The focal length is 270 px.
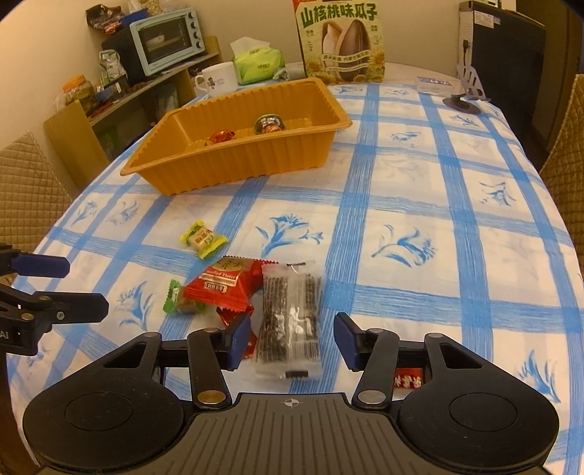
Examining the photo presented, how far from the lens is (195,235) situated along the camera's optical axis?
25.7 cm

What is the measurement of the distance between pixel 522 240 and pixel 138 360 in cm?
32.3

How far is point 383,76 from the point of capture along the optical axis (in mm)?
538

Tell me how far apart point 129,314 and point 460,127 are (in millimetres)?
538

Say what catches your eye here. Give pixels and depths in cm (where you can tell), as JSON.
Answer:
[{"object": "small red candy", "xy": [409, 378], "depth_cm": 14.4}, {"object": "big red packet", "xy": [226, 286], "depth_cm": 18.3}, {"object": "green-wrapped candy", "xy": [181, 297]}, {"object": "orange tray", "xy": [237, 164], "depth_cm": 29.9}]

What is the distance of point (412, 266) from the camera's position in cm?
21.3

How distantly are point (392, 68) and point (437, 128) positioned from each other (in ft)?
1.439

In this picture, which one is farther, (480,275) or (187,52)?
(187,52)

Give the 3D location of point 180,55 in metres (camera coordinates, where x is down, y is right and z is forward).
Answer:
(-0.986, -0.555, 1.022)

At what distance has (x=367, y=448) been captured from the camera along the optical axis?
0.041 meters

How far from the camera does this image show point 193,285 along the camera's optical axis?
189 millimetres

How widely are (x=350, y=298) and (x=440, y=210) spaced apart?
14.2cm

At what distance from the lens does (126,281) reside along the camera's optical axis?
0.813ft

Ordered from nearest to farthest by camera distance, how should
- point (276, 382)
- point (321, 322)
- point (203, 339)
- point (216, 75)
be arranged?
point (203, 339) → point (276, 382) → point (321, 322) → point (216, 75)

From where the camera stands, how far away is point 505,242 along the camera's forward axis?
0.692ft

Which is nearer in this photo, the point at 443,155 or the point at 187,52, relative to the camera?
the point at 443,155

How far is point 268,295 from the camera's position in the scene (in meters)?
0.194

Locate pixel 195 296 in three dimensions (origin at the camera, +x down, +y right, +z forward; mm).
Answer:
(32, -69, 185)
